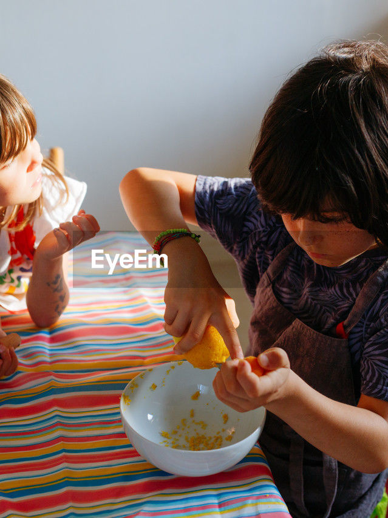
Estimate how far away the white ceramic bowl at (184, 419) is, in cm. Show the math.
Edges: (121, 417), (265, 417)
Physical size ≈ 18.8 cm
Apparent size = 265 - 121 = 144 px
Focal length ≈ 600 px
Distance = focal length * physical size / apparent size = 600 * 18.8 / 144 = 78.3 cm
